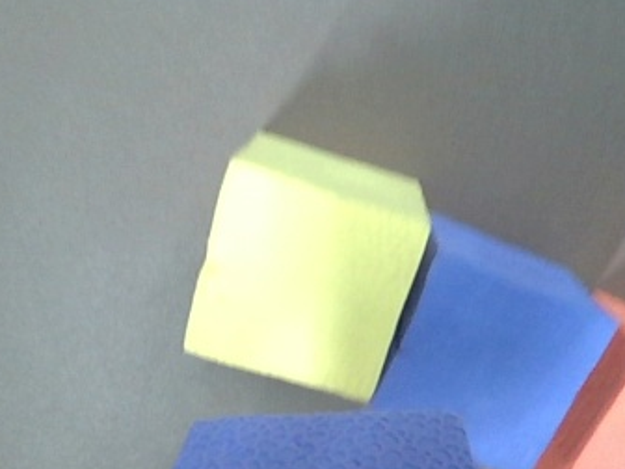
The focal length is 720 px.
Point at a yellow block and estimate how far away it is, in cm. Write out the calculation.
Pixel: (319, 241)
Edge pixels: (209, 237), (406, 298)
Apparent span = sqrt((406 - 209)**2 + (298 - 237)**2) = 206 px
Real span ~ 5.8 cm
Depth = focal length * real span / apparent span = 720 * 5.8 / 206 = 20.3 cm
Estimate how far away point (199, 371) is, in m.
0.283
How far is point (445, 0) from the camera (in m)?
0.238
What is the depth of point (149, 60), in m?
0.242
